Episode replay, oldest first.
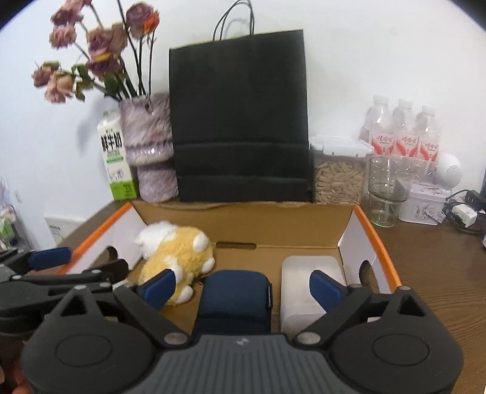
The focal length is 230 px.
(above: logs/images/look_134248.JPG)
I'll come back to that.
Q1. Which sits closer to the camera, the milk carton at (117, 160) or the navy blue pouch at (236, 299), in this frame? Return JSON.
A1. {"answer": "navy blue pouch"}

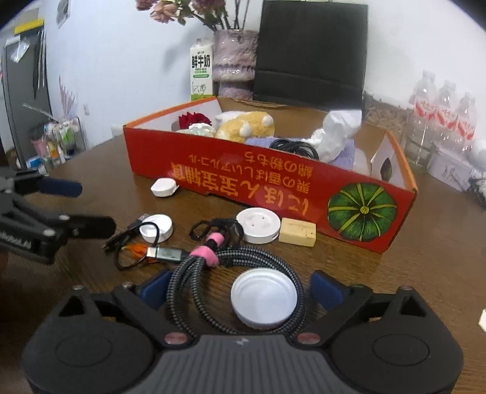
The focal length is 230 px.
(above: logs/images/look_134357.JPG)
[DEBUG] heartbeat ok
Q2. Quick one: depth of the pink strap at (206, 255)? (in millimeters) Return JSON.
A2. {"answer_mm": 151}

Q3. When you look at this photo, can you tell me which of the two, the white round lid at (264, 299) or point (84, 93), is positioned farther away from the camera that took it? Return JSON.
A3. {"answer": "point (84, 93)"}

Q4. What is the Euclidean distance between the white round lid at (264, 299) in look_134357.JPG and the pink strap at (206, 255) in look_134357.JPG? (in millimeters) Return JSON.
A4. {"answer_mm": 48}

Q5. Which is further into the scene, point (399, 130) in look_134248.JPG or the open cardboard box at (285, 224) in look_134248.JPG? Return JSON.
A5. {"answer": "point (399, 130) in look_134248.JPG"}

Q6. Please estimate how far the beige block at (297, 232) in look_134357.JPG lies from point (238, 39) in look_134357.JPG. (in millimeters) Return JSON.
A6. {"answer_mm": 513}

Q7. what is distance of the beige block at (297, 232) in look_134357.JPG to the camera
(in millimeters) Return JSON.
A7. {"answer_mm": 189}

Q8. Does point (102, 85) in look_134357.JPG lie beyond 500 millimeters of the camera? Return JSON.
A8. {"answer": true}

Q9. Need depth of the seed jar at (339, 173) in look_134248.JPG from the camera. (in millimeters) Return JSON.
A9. {"answer_mm": 370}

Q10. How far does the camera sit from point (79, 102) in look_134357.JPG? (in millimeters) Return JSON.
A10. {"answer_mm": 1177}

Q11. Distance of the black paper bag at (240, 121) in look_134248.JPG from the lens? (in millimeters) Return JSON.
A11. {"answer_mm": 368}

